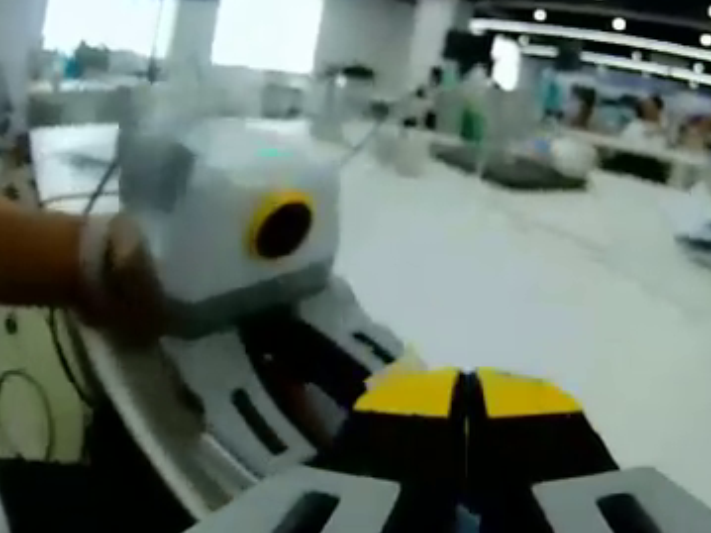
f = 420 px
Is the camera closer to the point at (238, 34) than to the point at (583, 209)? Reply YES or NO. NO.
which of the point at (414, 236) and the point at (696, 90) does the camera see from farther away The point at (696, 90).
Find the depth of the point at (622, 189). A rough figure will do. 0.80 metres.
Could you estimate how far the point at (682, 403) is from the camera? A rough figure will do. 0.19 metres.
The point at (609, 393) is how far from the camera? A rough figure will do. 0.21 metres.
